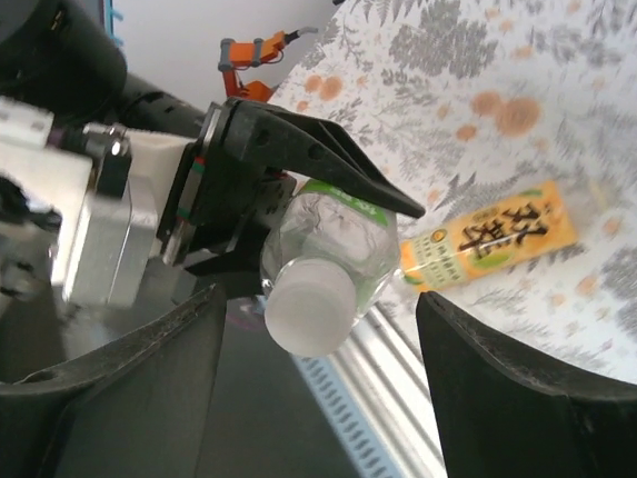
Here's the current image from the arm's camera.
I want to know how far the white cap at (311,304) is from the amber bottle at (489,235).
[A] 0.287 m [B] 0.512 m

[A] 0.287 m

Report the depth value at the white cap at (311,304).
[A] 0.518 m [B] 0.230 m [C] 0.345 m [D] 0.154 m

[D] 0.154 m

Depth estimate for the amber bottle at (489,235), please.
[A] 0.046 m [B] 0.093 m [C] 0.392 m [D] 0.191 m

[C] 0.392 m

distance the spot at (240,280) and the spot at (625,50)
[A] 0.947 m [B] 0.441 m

[B] 0.441 m

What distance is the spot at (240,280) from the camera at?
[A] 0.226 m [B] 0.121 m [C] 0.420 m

[A] 0.226 m

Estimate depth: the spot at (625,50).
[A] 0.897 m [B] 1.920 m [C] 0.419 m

[C] 0.419 m

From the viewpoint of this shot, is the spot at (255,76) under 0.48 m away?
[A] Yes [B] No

[B] No

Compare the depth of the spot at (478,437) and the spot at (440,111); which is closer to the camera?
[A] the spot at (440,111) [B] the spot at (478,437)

[B] the spot at (478,437)

